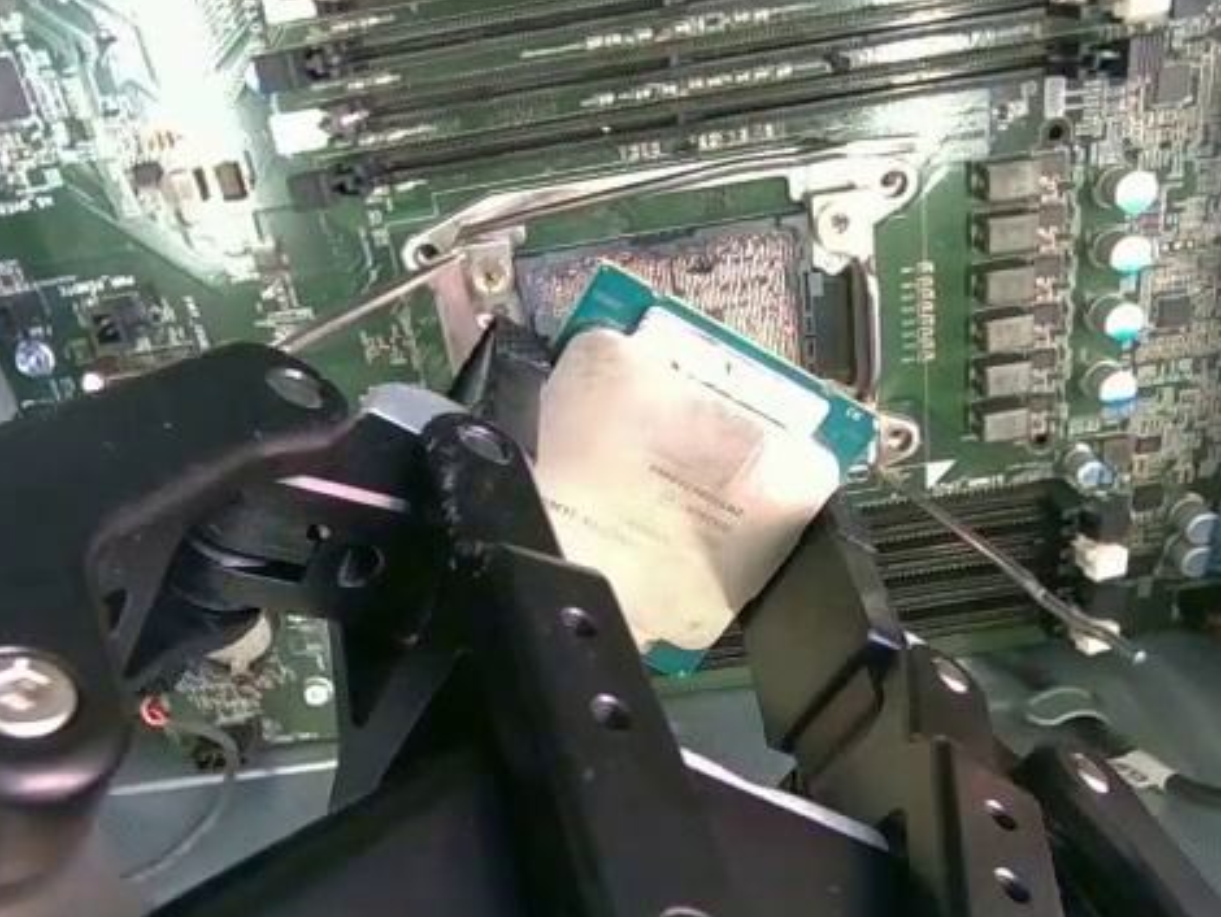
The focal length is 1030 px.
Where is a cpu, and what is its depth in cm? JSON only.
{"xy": [687, 489], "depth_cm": 14.5}
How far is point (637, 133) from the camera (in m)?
0.196
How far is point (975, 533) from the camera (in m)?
0.239
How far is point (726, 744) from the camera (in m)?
0.252
